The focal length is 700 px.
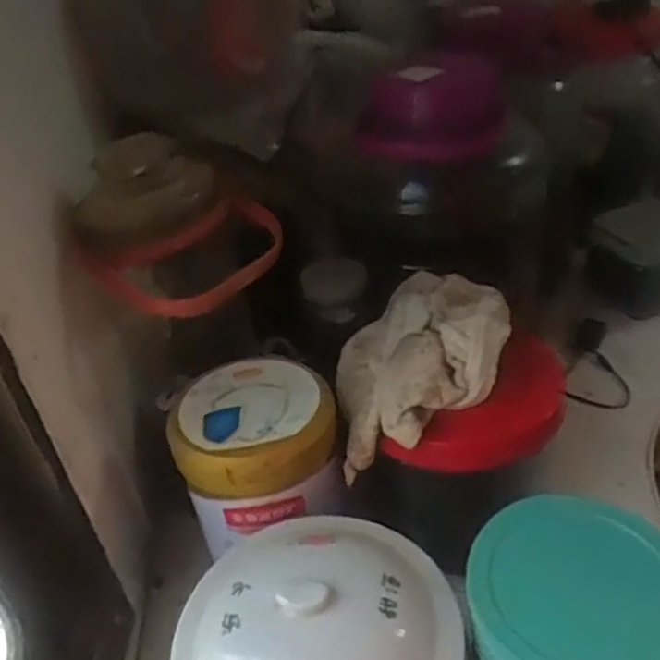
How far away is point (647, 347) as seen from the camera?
0.799 m

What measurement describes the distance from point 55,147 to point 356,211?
0.939 ft

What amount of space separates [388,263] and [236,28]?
0.269m

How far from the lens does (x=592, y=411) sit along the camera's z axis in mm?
761

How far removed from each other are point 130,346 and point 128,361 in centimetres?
1.5

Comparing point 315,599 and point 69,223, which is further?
point 69,223

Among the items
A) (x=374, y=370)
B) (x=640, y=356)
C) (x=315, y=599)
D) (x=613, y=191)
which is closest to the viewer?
(x=315, y=599)

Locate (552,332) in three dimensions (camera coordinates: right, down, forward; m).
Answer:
(0.252, 0.003, 0.794)

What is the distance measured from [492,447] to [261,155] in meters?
0.366

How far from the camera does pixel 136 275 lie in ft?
1.826

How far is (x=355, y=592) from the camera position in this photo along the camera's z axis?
41.9 cm

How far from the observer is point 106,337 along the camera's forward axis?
1.944 ft

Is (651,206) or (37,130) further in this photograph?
(651,206)

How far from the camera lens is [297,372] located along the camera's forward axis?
0.558 metres

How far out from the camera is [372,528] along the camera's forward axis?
0.482m

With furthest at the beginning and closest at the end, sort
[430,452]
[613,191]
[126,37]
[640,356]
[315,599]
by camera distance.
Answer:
1. [613,191]
2. [640,356]
3. [126,37]
4. [430,452]
5. [315,599]

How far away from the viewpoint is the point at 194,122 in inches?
26.82

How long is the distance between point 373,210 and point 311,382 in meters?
0.184

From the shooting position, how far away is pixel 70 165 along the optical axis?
660 mm

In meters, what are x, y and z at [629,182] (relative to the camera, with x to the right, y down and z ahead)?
(0.379, -0.187, 0.889)

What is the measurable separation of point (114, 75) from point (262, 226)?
234mm

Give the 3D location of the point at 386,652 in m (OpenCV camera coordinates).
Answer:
(0.032, 0.184, 0.400)

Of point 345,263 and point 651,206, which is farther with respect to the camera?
point 651,206
